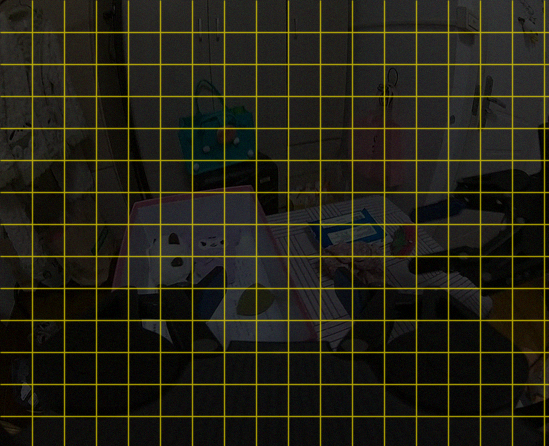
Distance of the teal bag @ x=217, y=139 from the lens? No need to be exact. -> 92 centimeters
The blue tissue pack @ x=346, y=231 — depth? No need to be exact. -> 46 centimeters
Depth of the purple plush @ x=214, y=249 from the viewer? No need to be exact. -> 41 centimeters
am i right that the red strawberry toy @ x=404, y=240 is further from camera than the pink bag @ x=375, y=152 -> No
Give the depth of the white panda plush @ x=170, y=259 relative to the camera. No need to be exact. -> 35 centimeters
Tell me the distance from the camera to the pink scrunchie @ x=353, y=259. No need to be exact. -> 38 centimeters
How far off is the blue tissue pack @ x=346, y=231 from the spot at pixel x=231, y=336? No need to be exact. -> 28 centimeters
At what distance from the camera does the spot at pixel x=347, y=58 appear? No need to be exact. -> 115 centimeters
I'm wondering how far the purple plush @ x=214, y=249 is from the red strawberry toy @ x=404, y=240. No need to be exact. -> 34 centimeters
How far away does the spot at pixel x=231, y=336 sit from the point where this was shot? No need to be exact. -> 32 centimeters
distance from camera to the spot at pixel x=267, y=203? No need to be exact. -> 116 centimeters
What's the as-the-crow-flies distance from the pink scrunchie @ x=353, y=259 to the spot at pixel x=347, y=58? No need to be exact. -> 120 centimeters
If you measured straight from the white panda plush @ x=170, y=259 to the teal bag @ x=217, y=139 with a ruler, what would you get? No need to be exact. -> 67 centimeters
